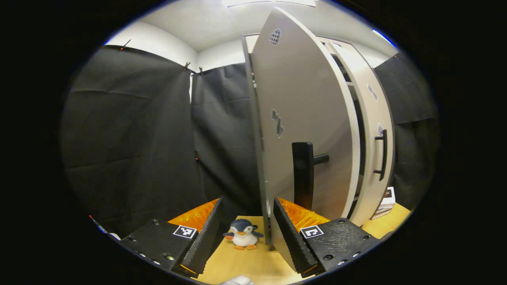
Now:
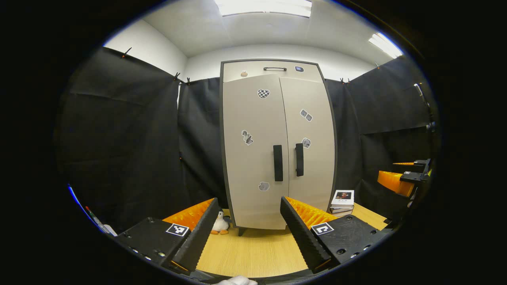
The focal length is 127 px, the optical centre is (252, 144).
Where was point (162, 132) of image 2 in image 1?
[173, 127]
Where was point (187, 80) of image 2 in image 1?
[200, 69]
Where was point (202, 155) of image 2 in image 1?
[223, 153]
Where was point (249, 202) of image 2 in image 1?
hidden
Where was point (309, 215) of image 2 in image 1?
on the gripper
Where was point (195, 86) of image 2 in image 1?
[210, 76]
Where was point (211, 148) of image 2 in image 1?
[233, 144]
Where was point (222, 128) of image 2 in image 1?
[256, 111]
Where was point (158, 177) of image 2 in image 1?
[170, 181]
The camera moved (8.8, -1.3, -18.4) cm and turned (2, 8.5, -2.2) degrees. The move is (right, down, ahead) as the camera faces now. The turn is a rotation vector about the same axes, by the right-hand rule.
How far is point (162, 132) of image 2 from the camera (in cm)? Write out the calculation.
In image 1: (173, 127)
Lens distortion: too large to triangulate
Estimated depth ≈ 87.1 cm
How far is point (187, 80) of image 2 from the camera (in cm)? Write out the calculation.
In image 1: (200, 69)
Lens distortion: too large to triangulate
Estimated depth ≈ 113.1 cm
